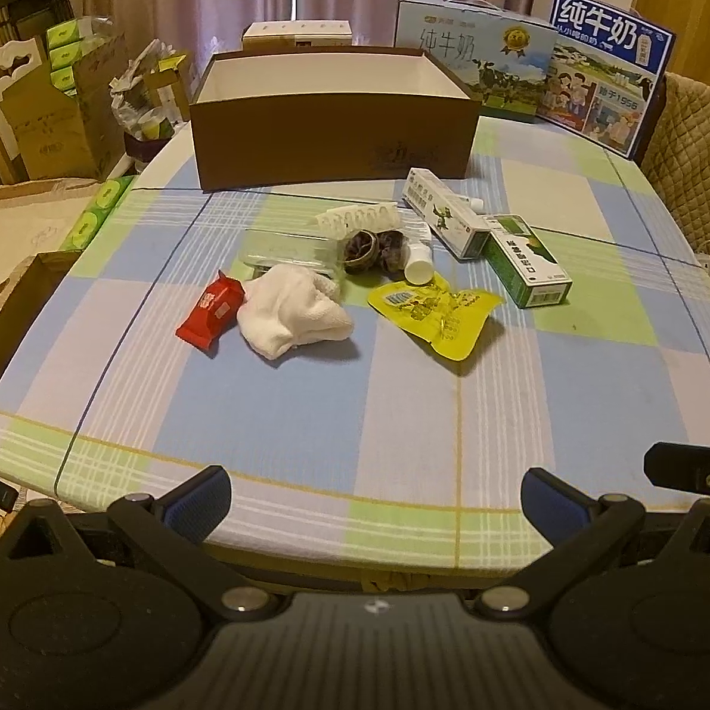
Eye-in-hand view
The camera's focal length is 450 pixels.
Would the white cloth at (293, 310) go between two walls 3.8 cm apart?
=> no
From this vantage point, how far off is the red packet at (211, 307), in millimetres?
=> about 338 mm
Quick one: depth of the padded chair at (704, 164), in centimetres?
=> about 74 cm
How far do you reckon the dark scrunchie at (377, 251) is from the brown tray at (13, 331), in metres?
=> about 0.64 m
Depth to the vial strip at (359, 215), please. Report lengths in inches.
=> about 16 in
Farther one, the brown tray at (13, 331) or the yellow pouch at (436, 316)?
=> the brown tray
